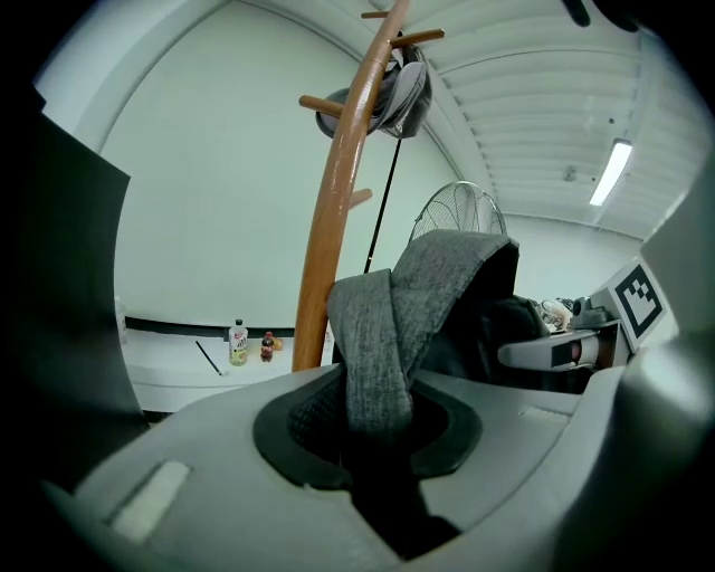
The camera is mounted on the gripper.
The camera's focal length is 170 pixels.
depth reading for the spot at 370,201: 1.164 meters.
true distance the spot at 269,270 to the spot at 318,139: 0.836 meters.
camera-to-spot at 248,296 distance: 0.811 meters.
farther from viewpoint the spot at 205,314 vs the spot at 314,148: The spot at 314,148.
